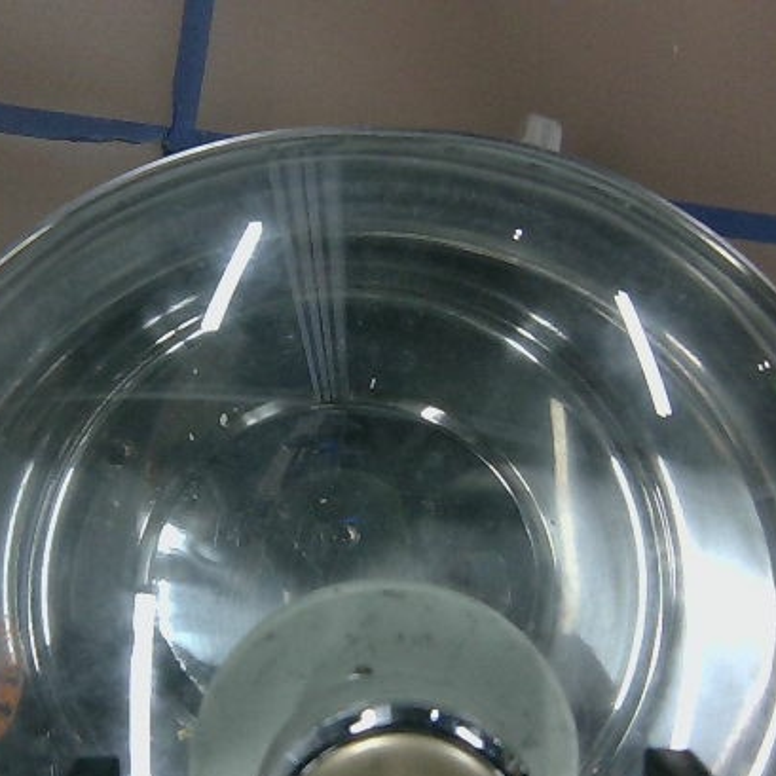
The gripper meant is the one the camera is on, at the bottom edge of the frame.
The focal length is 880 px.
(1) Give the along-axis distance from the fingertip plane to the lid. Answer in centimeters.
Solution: Still 11.1 centimetres.
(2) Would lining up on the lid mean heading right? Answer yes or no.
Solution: No
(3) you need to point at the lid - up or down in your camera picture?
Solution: The answer is up.
